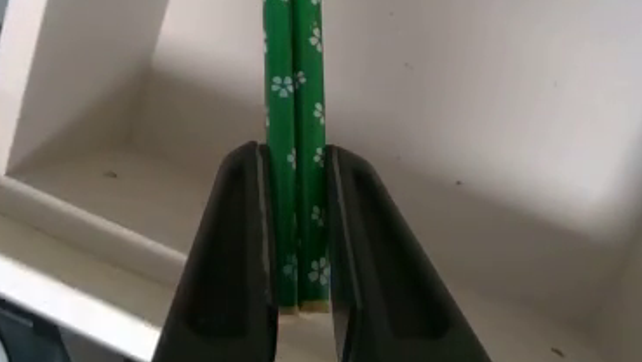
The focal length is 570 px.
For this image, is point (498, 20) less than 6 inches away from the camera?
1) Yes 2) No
2) No
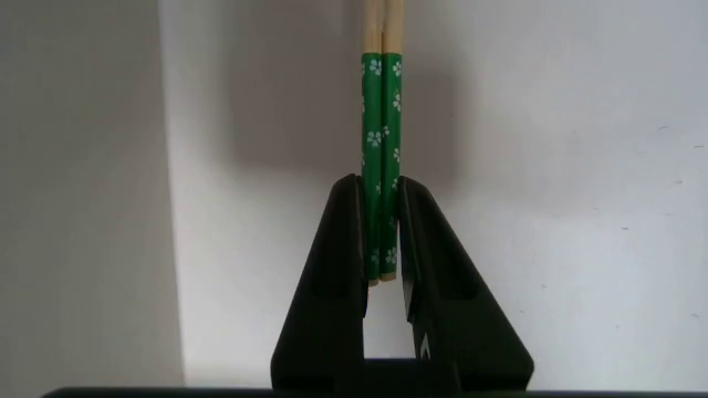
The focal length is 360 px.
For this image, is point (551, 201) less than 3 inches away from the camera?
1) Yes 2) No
2) No
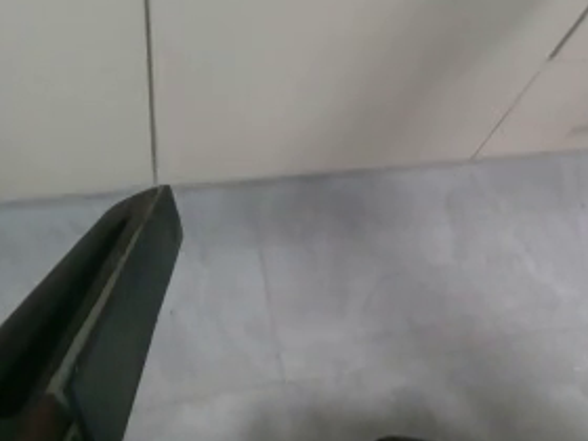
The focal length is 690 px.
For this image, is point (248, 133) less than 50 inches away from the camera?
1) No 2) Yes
2) Yes
